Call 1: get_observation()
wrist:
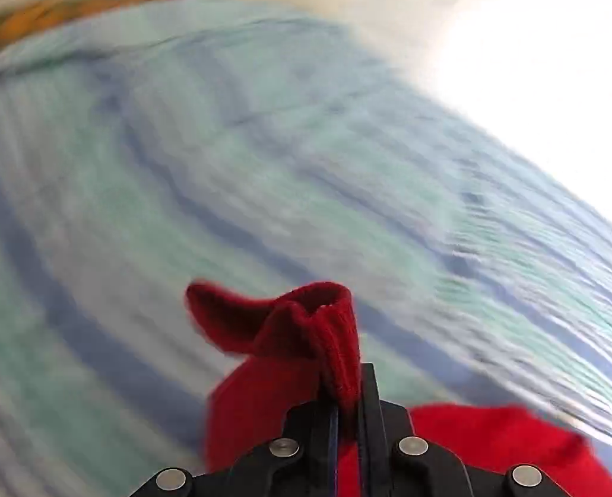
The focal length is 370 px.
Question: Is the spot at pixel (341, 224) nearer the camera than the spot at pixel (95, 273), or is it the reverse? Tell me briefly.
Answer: The spot at pixel (95, 273) is in front.

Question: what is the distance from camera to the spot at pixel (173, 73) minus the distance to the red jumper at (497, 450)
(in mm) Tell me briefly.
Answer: By about 281 millimetres.

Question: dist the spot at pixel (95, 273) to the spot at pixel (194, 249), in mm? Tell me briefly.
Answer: Straight line: 111 millimetres.

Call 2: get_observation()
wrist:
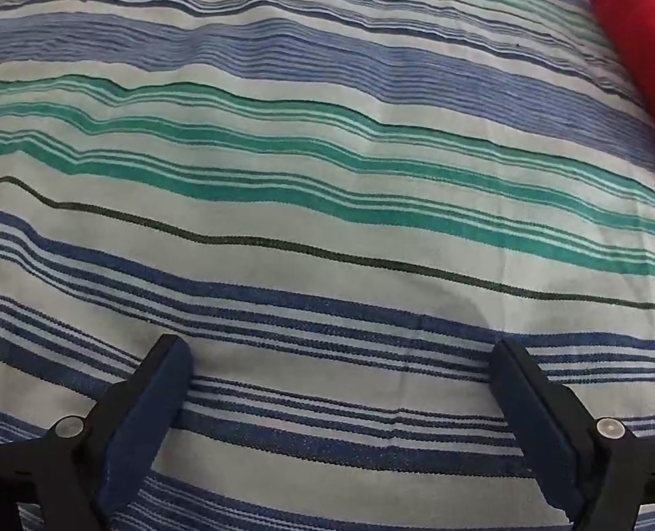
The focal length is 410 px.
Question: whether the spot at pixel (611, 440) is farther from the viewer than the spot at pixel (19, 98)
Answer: No.

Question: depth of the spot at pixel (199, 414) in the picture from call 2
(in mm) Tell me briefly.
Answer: Close to 106 millimetres.

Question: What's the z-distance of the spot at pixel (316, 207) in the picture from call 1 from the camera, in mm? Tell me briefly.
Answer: Estimated at 533 millimetres.

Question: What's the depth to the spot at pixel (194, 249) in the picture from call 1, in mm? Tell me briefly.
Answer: Its depth is about 384 millimetres.

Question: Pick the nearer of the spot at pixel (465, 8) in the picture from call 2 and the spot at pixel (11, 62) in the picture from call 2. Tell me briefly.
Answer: The nearer one is the spot at pixel (11, 62) in the picture from call 2.

